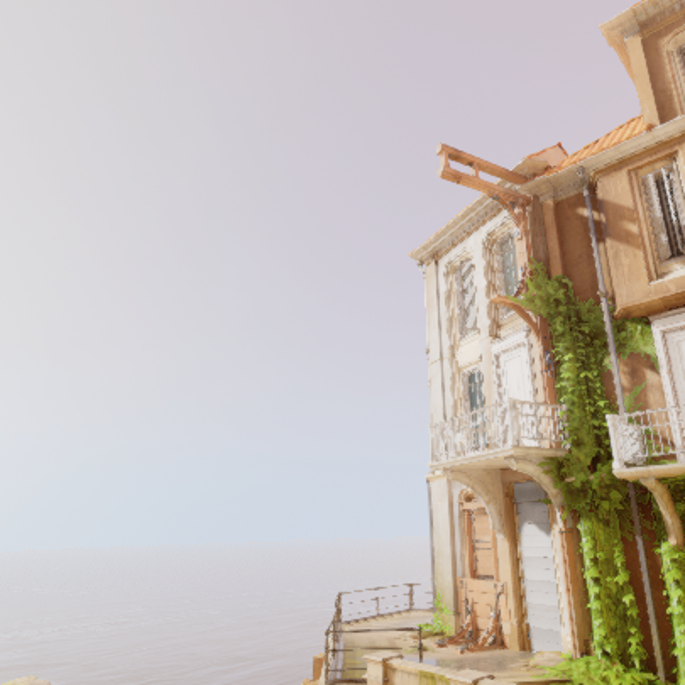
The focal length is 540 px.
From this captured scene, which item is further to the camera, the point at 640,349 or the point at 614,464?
the point at 640,349

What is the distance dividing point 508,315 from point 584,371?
3.56 meters

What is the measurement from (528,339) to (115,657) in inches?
2583

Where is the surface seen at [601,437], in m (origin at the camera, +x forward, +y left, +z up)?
(12.31, -6.23, -2.27)

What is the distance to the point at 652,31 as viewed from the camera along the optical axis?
548 inches

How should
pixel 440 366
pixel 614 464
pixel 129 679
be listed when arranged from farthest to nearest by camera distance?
pixel 129 679 → pixel 440 366 → pixel 614 464

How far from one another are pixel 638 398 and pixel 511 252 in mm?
6299

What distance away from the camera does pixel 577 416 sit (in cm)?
1275

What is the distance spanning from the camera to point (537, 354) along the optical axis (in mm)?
14304

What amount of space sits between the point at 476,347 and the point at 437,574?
7.25 m

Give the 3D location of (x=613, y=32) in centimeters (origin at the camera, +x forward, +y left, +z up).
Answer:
(1455, -771, 877)

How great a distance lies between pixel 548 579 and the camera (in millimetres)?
13068

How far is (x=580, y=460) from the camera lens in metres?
12.2

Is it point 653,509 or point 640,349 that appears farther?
point 640,349

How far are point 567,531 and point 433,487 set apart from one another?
5.85m

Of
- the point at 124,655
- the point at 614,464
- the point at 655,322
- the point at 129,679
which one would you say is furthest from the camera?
the point at 124,655

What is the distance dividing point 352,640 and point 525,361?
9658mm

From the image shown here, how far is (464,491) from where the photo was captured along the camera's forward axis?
54.4ft

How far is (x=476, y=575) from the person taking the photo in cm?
1582

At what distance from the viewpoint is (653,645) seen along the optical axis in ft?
34.1

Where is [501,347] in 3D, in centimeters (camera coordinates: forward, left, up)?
(1568, -480, -16)

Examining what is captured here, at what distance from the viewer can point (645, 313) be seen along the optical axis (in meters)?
12.3
